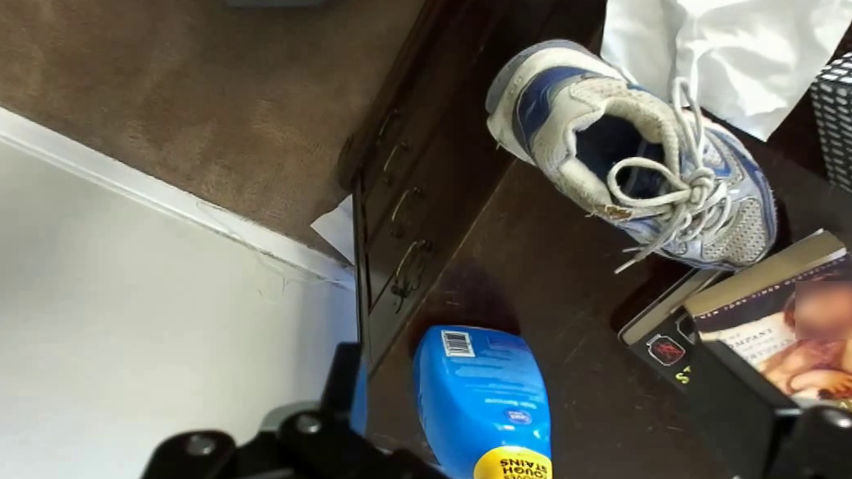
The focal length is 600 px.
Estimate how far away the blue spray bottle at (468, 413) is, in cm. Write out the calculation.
Physical size ≈ 10.9 cm
Edges: (420, 421), (548, 401)
Size in the image = √((548 - 420)² + (421 - 401)²) = 130 px
Distance = focal length × physical size / size in the image = 600 × 10.9 / 130 = 50.3 cm
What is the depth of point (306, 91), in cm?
120.6
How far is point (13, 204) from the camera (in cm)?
101.4
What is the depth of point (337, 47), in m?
1.160
